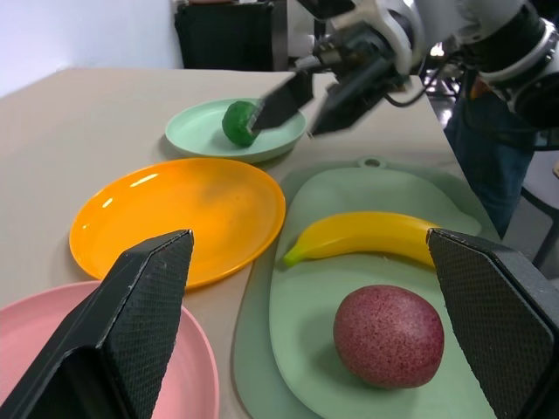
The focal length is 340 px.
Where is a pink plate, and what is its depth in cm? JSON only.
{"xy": [189, 394], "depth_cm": 19.9}
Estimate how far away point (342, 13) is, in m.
0.248
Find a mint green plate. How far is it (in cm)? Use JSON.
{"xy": [195, 133], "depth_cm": 49.5}
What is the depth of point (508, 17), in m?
0.268
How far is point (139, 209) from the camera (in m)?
0.349
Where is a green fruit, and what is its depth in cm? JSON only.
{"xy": [238, 115], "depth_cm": 42.8}
